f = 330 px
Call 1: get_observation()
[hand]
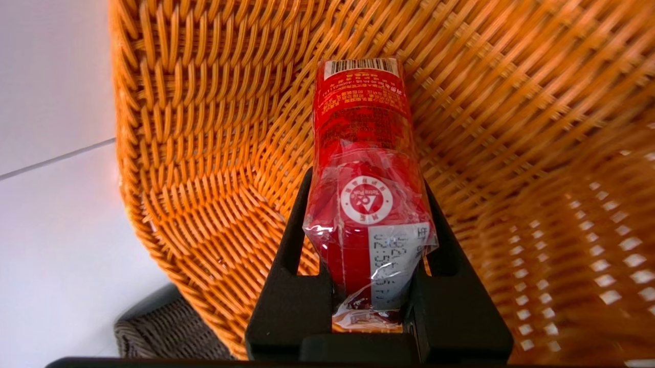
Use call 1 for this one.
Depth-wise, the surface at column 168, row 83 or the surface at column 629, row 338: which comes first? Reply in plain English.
Between the surface at column 168, row 83 and the surface at column 629, row 338, the lens is nearest to the surface at column 629, row 338.
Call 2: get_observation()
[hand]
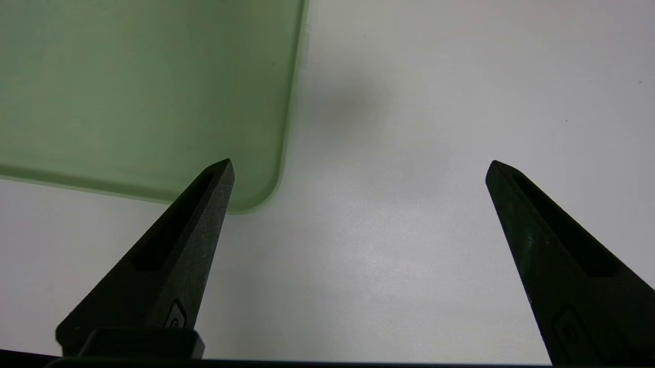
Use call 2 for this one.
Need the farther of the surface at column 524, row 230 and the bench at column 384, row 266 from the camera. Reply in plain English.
Between the surface at column 524, row 230 and the bench at column 384, row 266, the object deeper in the scene is the bench at column 384, row 266.
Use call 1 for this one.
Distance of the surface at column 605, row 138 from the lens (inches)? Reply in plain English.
The depth of the surface at column 605, row 138 is 4.7 inches.
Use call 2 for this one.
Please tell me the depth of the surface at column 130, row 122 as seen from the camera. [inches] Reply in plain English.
The distance between the camera and the surface at column 130, row 122 comes out to 9.3 inches.
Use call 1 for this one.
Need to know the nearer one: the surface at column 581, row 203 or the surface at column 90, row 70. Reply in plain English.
Out of the surface at column 581, row 203 and the surface at column 90, row 70, closest to the camera is the surface at column 581, row 203.
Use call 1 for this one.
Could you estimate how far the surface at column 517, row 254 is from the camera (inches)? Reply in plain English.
The estimated depth of the surface at column 517, row 254 from the camera is 5.0 inches.
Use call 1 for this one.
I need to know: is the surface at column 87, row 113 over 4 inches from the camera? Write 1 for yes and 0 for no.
1
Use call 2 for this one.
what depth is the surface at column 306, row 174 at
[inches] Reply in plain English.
The surface at column 306, row 174 appears at a camera distance of 9.7 inches.
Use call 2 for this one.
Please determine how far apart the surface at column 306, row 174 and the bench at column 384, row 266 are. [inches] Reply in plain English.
Between the surface at column 306, row 174 and the bench at column 384, row 266, the distance is 3.7 inches.
